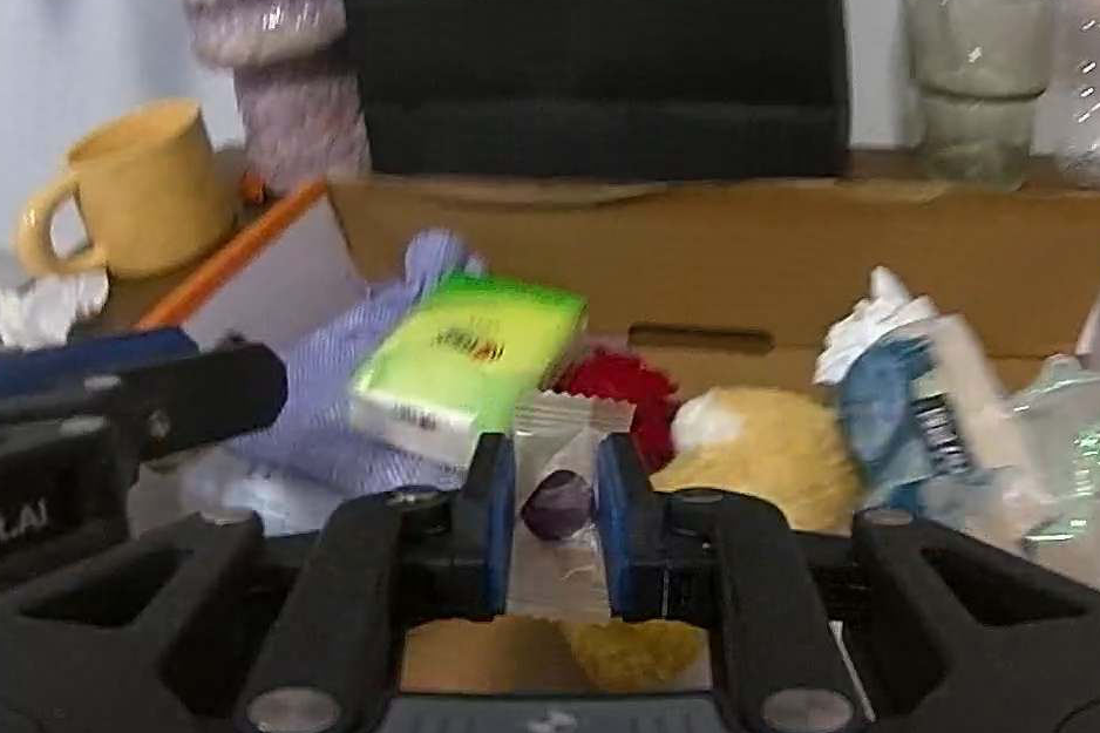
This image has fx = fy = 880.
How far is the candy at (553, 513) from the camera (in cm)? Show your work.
Real size ≈ 1.1 cm
Edges: (533, 534), (585, 482)
Size in pixels = sqrt((585 - 533)^2 + (534 - 482)^2) = 74 px
Distance from the camera = focal length * real size / size in pixels = 880 * 1.1 / 74 = 13.1 cm
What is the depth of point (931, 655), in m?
0.06
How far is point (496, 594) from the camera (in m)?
0.09
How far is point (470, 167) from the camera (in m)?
0.46
